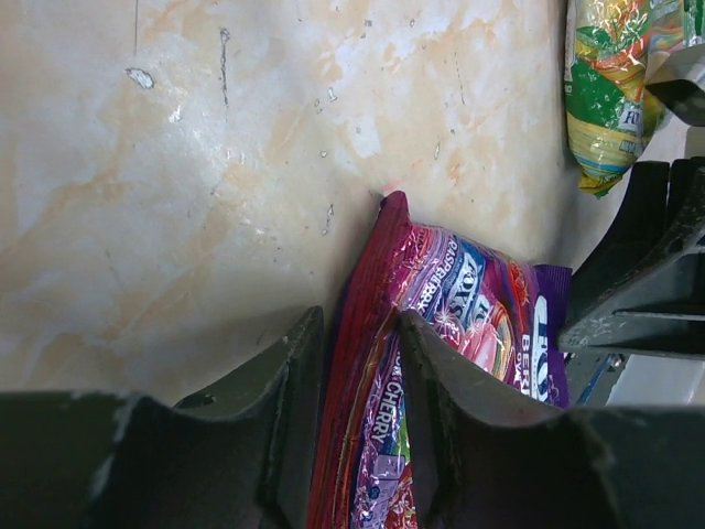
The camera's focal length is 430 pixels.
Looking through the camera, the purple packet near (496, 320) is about 18.1 cm away.
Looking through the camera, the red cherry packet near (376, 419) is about 13.9 cm away.
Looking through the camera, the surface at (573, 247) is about 29.7 cm away.
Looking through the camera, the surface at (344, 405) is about 13.9 cm away.
